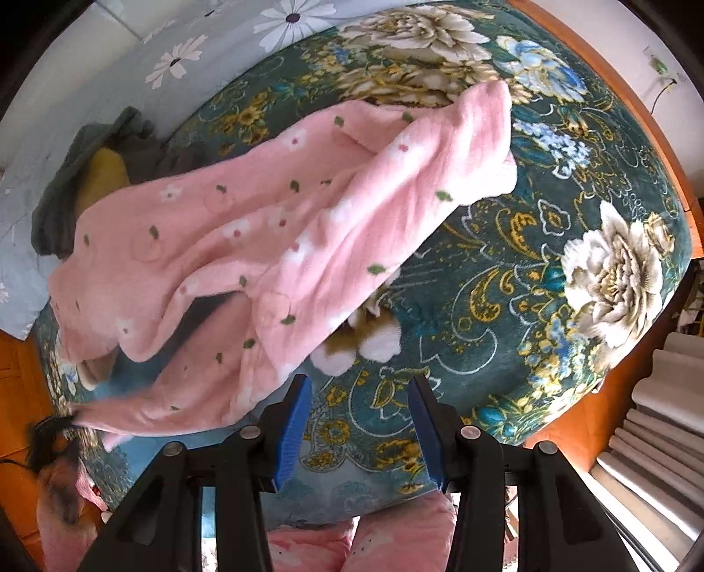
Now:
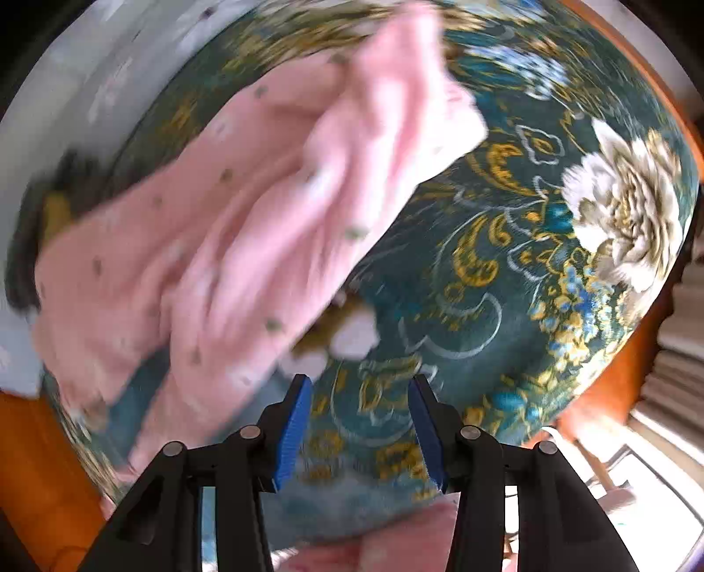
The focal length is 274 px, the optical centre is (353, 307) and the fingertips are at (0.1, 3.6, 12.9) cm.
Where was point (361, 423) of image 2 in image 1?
[371, 418]
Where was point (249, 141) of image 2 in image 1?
[319, 160]
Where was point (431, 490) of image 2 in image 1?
[416, 485]
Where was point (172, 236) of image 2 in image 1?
[232, 223]
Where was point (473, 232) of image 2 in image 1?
[487, 279]
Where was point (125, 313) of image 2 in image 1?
[165, 283]
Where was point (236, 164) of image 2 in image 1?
[304, 177]
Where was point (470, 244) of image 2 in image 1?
[483, 288]
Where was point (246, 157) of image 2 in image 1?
[314, 174]
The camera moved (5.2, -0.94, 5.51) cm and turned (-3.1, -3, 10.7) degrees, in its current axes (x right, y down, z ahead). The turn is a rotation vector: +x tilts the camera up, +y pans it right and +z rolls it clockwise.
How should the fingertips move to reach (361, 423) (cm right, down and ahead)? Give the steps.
Same point in image 1: (371, 418)
Lens distortion: small
Without the rotation = (371, 418) rotated by (3.1, 3, -10.7) degrees = (404, 395)
Shift in x = 404 - 361 = 43 px
Pixels from centre = 404 - 353 = 51 px
Depth = (focal length * move right - pixels from centre * move ahead) / shift = (274 * 5.2 - 51 * 5.51) / 43 = (1424.8 - 281.01) / 43 = 1143.79 / 43 = 26.6 cm
Right of the camera ≈ 0.9 cm
Down from the camera ≈ 12.1 cm
From the fingertips = (right, down, depth) - fingertips = (0.9, 12.1, 26.6) - (0.1, 3.6, 12.9) = (0.8, 8.5, 13.7) cm
If I closed now, would that point be between the fingertips? no
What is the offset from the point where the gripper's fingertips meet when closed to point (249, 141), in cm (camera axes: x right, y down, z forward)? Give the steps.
Same point in image 1: (319, 160)
Lens distortion: too large to triangulate
Estimated depth ≈ 24.0 cm
Right of the camera ≈ -11.2 cm
Down from the camera ≈ -18.0 cm
From the fingertips = (right, down, depth) - fingertips = (-11.2, -18.0, 24.0) - (0.1, 3.6, 12.9) = (-11.3, -21.6, 11.1) cm
If I closed now, would that point be between the fingertips? no
